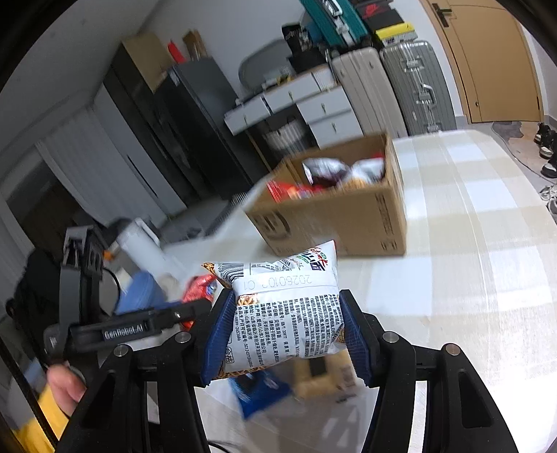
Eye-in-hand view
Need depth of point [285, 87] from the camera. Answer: about 1.321 m
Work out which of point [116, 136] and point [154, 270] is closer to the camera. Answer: point [154, 270]
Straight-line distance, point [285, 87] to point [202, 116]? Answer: about 0.758 m
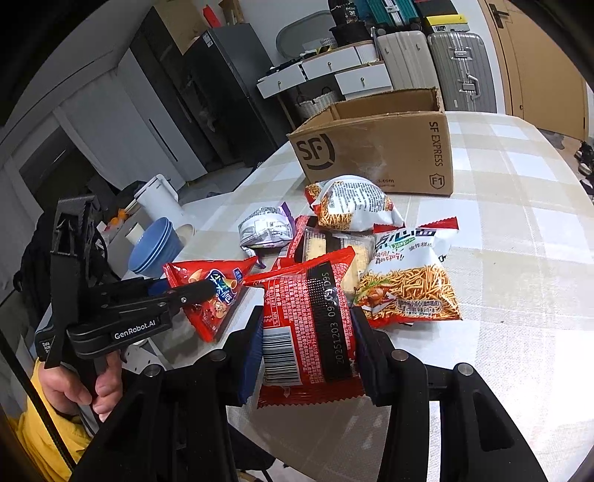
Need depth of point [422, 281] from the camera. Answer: about 0.128 m
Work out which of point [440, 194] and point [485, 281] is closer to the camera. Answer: point [485, 281]
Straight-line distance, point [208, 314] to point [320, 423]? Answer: about 0.137 m
